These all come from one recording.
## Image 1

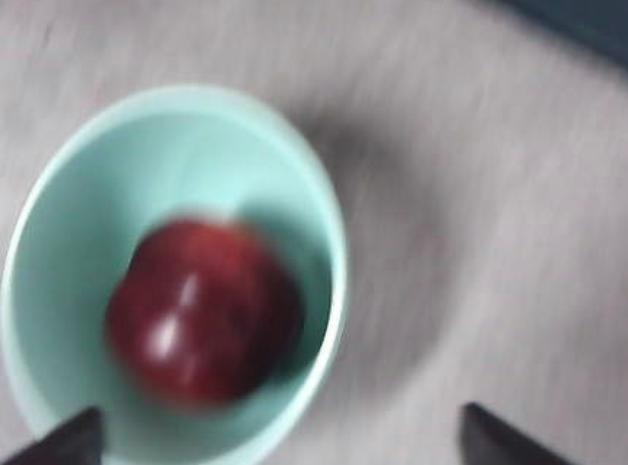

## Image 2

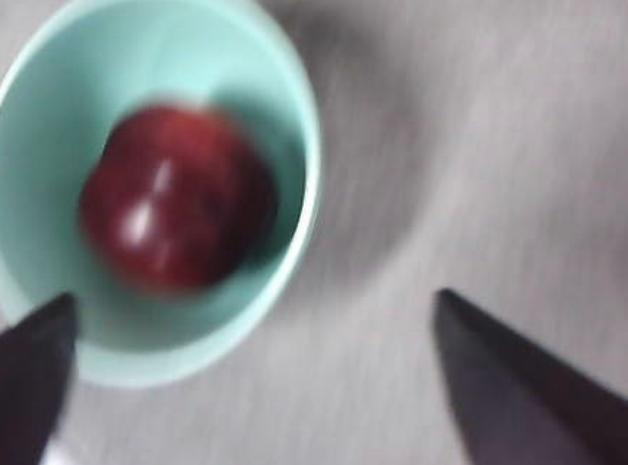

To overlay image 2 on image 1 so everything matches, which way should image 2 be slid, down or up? Down.
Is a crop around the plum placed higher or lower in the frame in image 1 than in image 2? Lower.
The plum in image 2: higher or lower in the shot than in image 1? Higher.
